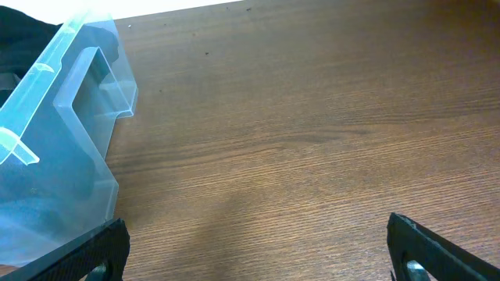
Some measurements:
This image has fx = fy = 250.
How big is the sideways gap from the hand to the container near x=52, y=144, and which way?
=> The left-right offset of the container with respect to the end effector is 13.6 cm to the left.
Ignoring left-right and up-down, how far ahead of the fingers along the approach axis is the container?
=> For the fingertips to be even with the container, the arm must advance 8.4 cm.
